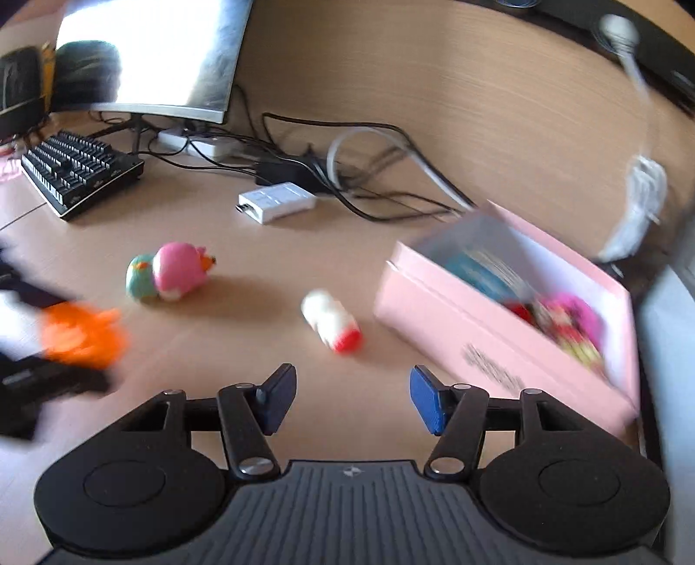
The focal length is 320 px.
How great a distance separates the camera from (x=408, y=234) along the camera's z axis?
37.9 centimetres

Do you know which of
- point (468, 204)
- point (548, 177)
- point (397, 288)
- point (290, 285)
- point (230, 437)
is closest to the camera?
point (230, 437)

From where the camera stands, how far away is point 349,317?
232 mm

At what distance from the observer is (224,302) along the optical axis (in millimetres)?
245

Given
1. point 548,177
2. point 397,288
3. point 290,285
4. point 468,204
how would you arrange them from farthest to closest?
point 468,204 → point 548,177 → point 290,285 → point 397,288

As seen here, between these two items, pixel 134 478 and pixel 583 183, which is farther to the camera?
pixel 583 183

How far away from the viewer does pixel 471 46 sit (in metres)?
0.267

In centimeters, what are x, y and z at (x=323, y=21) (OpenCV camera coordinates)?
(-4.3, -37.3, 31.6)

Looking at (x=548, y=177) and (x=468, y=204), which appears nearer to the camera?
(x=548, y=177)

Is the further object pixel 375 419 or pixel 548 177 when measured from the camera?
pixel 548 177

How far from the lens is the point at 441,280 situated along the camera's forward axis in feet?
0.655

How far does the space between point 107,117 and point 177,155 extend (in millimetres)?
298

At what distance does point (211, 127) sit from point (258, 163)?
173mm

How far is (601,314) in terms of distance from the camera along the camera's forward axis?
0.887 ft

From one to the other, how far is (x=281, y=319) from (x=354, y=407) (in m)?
0.089

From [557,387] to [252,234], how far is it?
0.302 m

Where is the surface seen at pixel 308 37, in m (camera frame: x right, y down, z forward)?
(-0.066, -0.363, 0.339)

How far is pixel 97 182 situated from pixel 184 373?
0.302 metres

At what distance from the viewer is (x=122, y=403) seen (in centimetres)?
16.0

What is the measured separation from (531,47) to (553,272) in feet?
0.839

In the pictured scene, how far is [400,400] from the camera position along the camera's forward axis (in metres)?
0.212

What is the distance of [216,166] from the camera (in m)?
0.432

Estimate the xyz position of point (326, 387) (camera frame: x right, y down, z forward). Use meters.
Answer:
(-0.019, 0.058, 0.208)
